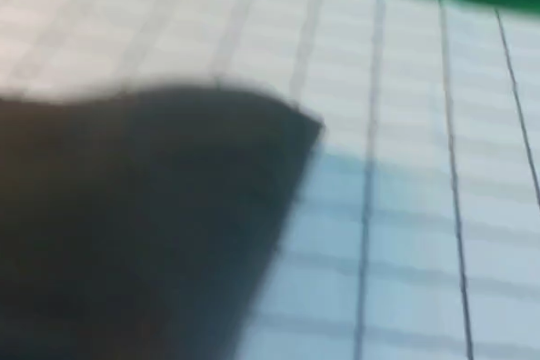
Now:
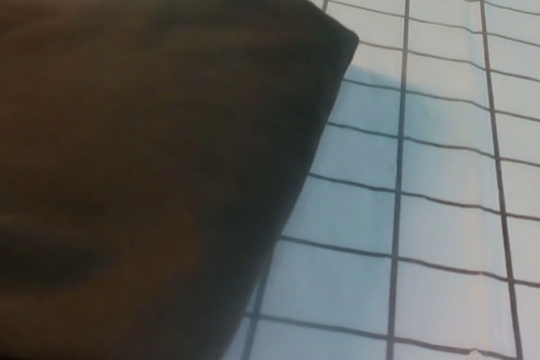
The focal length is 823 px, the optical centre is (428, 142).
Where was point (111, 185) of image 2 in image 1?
[93, 282]
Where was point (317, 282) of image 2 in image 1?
[288, 358]
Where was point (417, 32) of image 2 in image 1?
[384, 103]
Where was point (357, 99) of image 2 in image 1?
[326, 176]
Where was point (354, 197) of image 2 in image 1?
[322, 273]
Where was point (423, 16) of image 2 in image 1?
[390, 88]
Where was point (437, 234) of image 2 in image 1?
[400, 304]
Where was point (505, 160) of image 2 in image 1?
[465, 228]
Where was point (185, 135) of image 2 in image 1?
[160, 230]
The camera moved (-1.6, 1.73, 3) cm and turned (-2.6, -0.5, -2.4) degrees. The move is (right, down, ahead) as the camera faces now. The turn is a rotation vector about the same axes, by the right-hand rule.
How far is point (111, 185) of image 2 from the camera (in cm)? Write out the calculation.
Same point in image 1: (93, 282)
Lens distortion: small
Without the rotation = (93, 282) rotated by (2.6, 0.5, 2.4) degrees = (99, 230)
Parallax in y = 230 - 185 = 45 px
Pixels from centre = 230 - 142 = 88 px
Depth = (focal length × move down - pixels from centre × move ahead) / parallax = (823 × 1.73 - 88 × 3) / 45 = (1423.79 - 264) / 45 = 1159.79 / 45 = 25.8 cm
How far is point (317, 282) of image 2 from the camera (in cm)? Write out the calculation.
Same point in image 1: (288, 358)
Lens distortion: small
Without the rotation = (288, 358) rotated by (2.6, 0.5, 2.4) degrees = (289, 312)
Parallax in y = 312 - 282 = 30 px
Pixels from centre = 312 - 142 = 170 px
Depth = (focal length × move down - pixels from centre × move ahead) / parallax = (823 × 1.73 - 170 × 3) / 30 = (1423.79 - 510) / 30 = 913.79 / 30 = 30.5 cm
